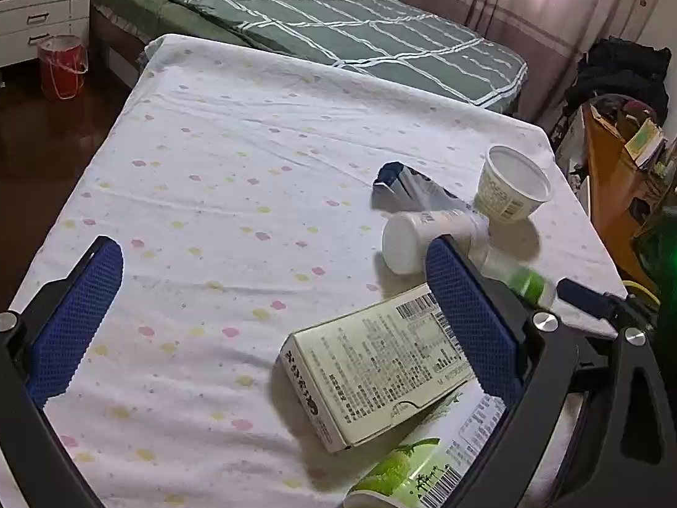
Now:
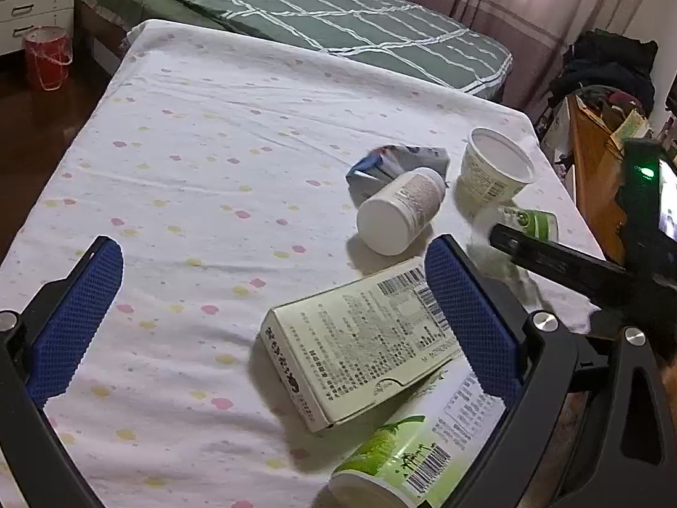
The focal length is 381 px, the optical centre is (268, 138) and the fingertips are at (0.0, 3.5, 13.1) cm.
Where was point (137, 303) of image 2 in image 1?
[157, 325]
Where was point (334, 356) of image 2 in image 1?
[353, 380]
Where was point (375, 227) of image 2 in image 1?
[393, 247]
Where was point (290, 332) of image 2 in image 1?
[310, 356]
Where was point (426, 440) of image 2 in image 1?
[440, 462]
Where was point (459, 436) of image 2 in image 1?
[471, 458]
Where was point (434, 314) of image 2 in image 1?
[451, 337]
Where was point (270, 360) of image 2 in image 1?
[290, 383]
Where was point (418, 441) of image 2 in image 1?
[433, 462]
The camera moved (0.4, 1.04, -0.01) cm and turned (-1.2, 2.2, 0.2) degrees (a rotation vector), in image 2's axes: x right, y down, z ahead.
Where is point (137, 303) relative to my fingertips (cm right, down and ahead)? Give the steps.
Same point in image 1: (157, 325)
Lens distortion: too large to triangulate
Depth by eye ≈ 20.0 cm
Right of the camera ≈ -7.8 cm
Down from the camera ≈ 9.7 cm
From the fingertips = (right, down, depth) - fingertips = (-7.8, 9.7, 20.0) - (0.0, 3.5, 13.1) = (-7.8, 6.2, 6.9) cm
Between the fingers? no
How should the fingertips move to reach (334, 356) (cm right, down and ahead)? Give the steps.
Same point in image 1: (353, 380)
Lens distortion: too large to triangulate
Depth by eye ≈ 16.9 cm
Right of the camera ≈ 3.4 cm
Down from the camera ≈ 11.1 cm
From the fingertips = (right, down, depth) - fingertips = (3.4, 11.1, 16.9) - (0.0, 3.5, 13.1) = (3.4, 7.6, 3.8) cm
Between the fingers? no
